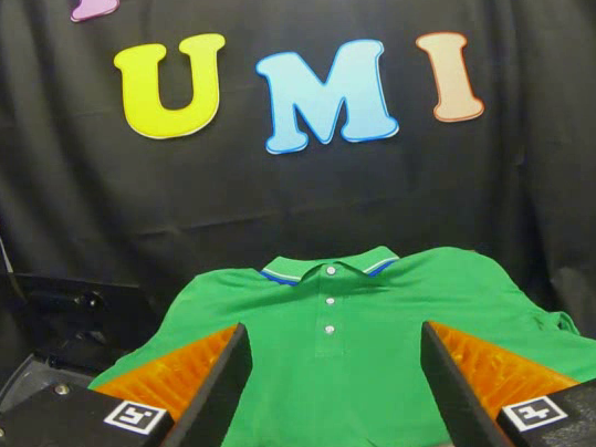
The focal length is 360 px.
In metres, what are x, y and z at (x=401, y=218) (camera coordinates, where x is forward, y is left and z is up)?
(0.975, -0.286, 0.012)

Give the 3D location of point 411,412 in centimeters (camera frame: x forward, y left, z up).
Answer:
(20.4, -6.9, -14.8)

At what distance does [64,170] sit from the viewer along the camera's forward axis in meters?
0.87

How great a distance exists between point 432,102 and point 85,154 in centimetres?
99.0

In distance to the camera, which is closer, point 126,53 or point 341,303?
point 341,303

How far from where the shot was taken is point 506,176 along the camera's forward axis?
3.028ft

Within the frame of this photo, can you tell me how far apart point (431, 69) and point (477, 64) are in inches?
5.86

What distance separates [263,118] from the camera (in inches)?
36.62

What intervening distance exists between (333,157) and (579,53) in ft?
2.47

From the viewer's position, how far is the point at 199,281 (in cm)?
44.5

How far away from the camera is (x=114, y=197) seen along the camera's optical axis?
923 millimetres

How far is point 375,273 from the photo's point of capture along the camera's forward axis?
1.197 feet

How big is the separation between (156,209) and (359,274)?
74.5cm

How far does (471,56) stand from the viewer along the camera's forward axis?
85.4 cm

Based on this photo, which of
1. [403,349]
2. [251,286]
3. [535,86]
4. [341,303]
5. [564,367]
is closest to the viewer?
[564,367]

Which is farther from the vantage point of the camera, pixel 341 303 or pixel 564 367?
pixel 341 303

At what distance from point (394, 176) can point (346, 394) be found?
2.625 feet

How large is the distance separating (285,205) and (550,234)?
753 millimetres

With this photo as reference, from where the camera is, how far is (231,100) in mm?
918

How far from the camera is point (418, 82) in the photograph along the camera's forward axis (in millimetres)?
883

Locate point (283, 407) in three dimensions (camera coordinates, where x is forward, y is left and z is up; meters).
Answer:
(0.232, 0.015, -0.154)

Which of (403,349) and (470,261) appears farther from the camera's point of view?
(470,261)

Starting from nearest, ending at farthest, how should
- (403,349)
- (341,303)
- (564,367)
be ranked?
(564,367)
(403,349)
(341,303)
